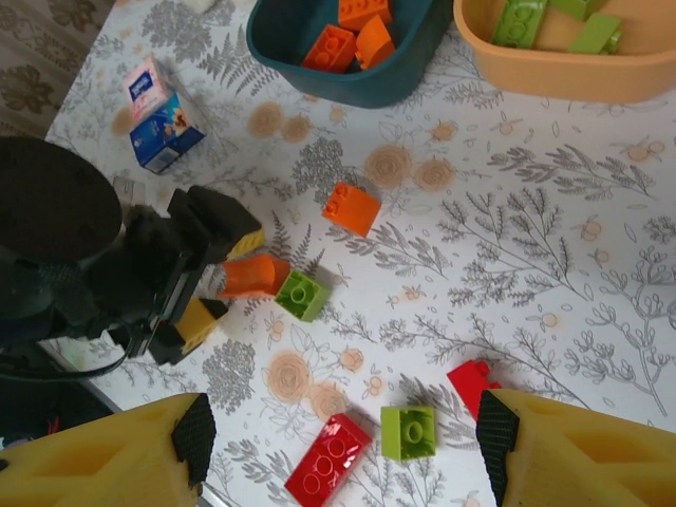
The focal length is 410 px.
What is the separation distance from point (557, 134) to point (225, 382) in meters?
0.337

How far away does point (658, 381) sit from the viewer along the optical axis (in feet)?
0.807

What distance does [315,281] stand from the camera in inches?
13.85

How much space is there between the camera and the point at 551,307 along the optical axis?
0.278 m

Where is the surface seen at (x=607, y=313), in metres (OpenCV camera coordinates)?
(0.173, 0.039, 0.264)

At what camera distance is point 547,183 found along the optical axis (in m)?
0.298

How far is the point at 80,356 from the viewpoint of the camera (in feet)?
1.444

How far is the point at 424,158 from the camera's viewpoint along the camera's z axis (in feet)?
1.116

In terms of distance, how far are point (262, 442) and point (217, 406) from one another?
0.055 metres

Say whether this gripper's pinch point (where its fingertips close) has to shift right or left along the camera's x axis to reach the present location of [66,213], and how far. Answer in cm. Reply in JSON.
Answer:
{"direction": "left", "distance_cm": 11.1}

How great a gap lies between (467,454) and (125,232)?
26.9 cm

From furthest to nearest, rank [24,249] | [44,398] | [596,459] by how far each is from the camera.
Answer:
[44,398], [24,249], [596,459]

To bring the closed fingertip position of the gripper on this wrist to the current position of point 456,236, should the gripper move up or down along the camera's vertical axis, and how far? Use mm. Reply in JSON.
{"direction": "up", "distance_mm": 49}

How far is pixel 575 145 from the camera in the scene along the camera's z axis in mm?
297

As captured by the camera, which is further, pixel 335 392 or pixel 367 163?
pixel 367 163

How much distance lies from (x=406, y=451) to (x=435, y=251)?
0.469 feet

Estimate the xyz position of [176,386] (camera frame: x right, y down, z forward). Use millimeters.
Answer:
(-153, 124, 382)

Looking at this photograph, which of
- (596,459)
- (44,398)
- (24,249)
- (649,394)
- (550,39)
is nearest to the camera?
(596,459)

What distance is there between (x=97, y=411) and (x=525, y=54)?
476 millimetres

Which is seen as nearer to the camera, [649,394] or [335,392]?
[649,394]

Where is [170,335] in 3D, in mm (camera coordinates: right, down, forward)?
(-128, 62, 309)

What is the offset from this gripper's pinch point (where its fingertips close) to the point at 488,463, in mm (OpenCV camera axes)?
(31, 10, -4)

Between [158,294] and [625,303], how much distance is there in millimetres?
297

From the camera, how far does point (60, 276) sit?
16.4 centimetres

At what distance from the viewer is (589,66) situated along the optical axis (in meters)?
0.246

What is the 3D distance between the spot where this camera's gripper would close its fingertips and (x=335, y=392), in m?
0.240

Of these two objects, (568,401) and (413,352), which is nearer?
(568,401)
